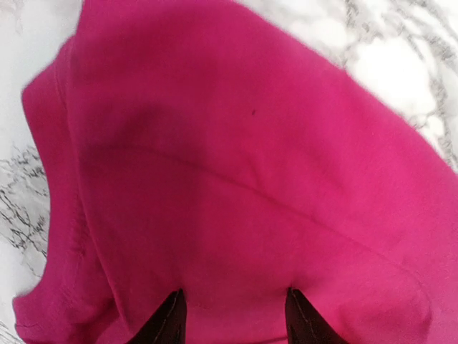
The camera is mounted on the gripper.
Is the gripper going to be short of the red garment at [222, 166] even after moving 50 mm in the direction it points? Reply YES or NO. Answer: NO
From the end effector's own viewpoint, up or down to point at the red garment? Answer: up
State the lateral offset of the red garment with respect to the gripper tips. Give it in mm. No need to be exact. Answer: left by 5
